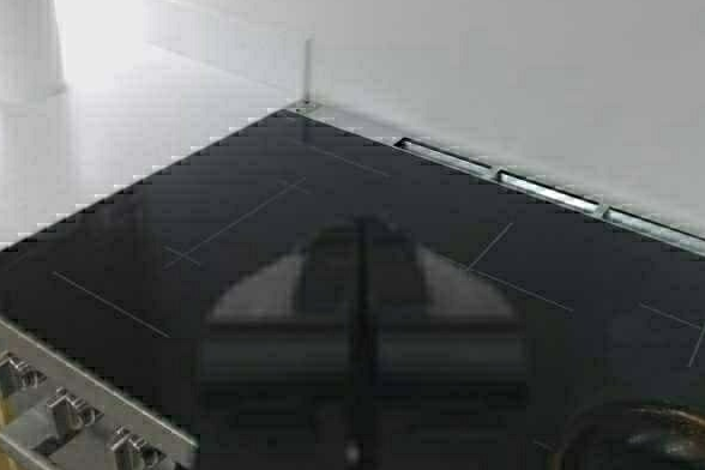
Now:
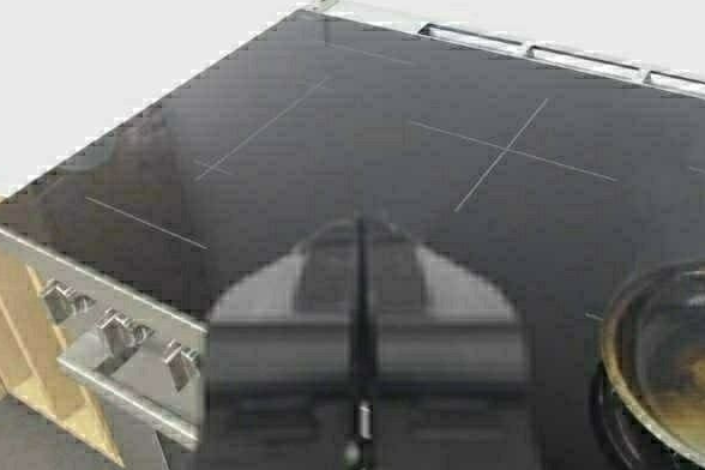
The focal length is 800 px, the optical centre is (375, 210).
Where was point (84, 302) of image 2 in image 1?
[35, 378]
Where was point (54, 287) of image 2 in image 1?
[7, 359]
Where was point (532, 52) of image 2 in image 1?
[501, 176]
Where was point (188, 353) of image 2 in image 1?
[136, 441]
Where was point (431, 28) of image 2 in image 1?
[406, 141]
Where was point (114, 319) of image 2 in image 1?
[64, 399]
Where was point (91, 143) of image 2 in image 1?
[63, 220]
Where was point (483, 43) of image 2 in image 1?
[454, 162]
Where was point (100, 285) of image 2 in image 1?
[54, 364]
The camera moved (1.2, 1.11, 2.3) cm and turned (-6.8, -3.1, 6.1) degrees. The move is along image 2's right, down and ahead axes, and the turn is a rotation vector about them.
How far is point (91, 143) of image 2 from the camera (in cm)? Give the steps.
Match in image 1: (63, 220)
Lens distortion: small
Corrected for the turn = (63, 220) rotated by (6.8, 3.1, -6.1) degrees = (109, 156)
Disparity in x = 109 − 91 = 18 px
Pixels from centre = 109 − 375 = -266 px
Depth = (focal length × move right − pixels from centre × move ahead) ÷ disparity = (800 × 1.2 − (-266) × 2.3) ÷ 18 = (960 − (-611.8)) ÷ 18 = 1571.8 ÷ 18 = 87.3 cm
